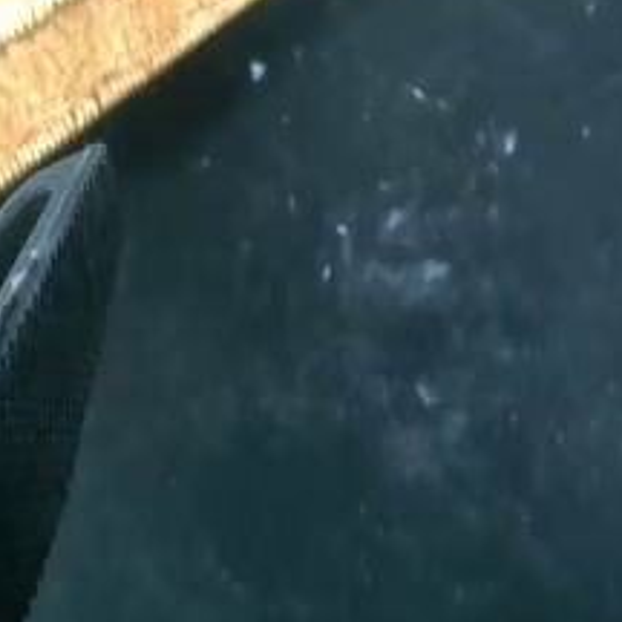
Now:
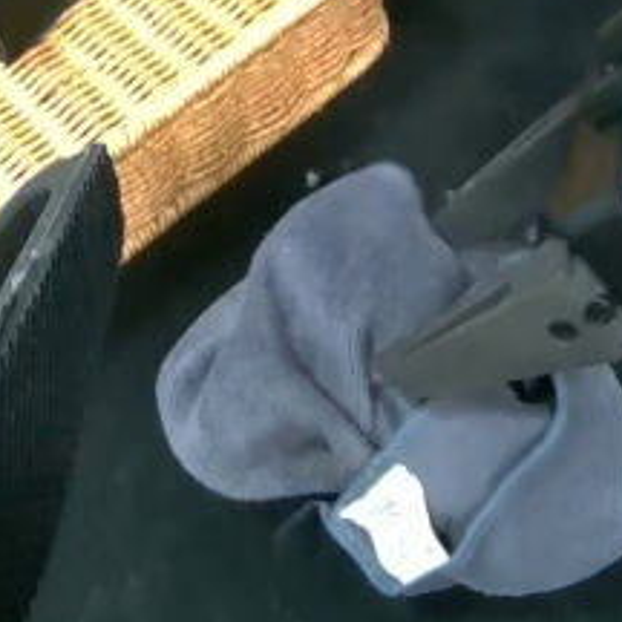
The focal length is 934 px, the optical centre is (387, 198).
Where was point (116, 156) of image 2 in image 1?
[18, 32]
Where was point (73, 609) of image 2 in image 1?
out of view
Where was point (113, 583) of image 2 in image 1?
hidden
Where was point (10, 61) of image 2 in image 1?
out of view
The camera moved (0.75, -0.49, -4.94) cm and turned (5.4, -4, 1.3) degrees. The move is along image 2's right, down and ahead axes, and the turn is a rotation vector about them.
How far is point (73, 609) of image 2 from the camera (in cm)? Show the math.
Match in image 1: out of view, so can't triangulate
Depth by eye ≈ 29.8 cm
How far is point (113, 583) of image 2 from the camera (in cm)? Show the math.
Match in image 1: hidden, so can't triangulate
Depth by eye ≈ 30.2 cm
